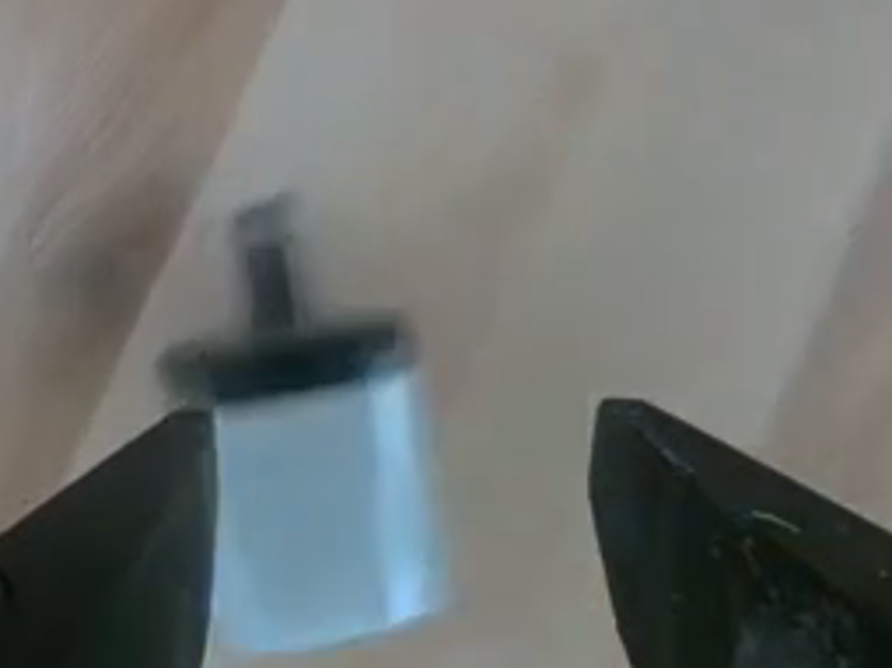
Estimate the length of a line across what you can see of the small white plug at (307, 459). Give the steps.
Actual span ≈ 5.9 cm
Edge pixels: (255, 204), (345, 643)
Span in the image = √((345 - 255)² + (643 - 204)²) = 448 px
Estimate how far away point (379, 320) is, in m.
0.157
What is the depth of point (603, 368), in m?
0.159
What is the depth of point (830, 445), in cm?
16.1
